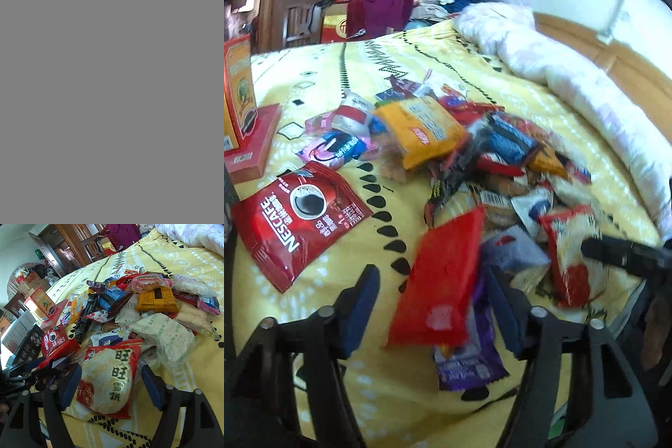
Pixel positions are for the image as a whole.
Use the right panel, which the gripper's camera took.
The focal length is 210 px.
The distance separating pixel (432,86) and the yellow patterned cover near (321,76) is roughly 266 mm.
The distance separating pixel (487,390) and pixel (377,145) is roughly 243 mm.
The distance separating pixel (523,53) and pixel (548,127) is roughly 405 mm.
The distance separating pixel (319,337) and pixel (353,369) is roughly 67 mm.
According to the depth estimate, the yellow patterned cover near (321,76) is 327 mm from the camera.
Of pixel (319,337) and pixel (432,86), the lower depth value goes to pixel (319,337).
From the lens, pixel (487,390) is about 104 mm away.
